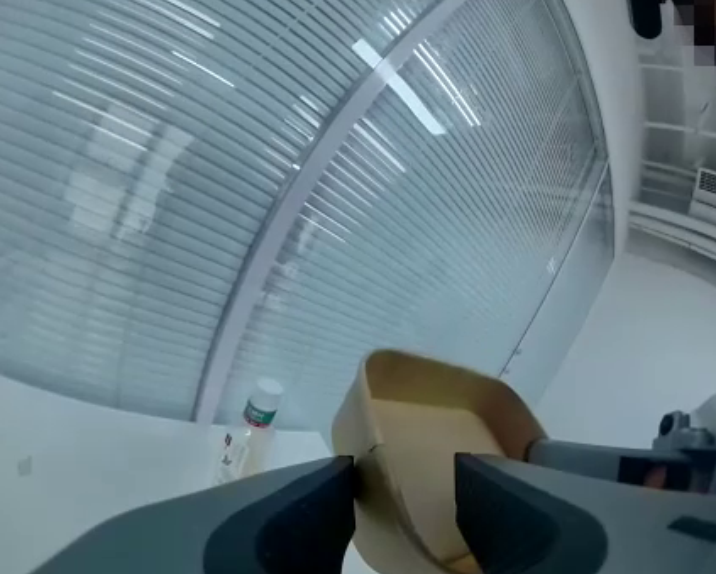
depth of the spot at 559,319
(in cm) 116.7cm or so.
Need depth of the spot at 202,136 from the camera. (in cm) Estimated at 34.6cm.
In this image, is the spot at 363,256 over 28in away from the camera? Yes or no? No.
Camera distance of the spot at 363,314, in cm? It's about 57.2cm away.
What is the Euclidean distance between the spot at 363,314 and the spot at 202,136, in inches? My estimate is 17.3in.
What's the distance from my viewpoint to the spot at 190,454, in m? It's 0.336m away.
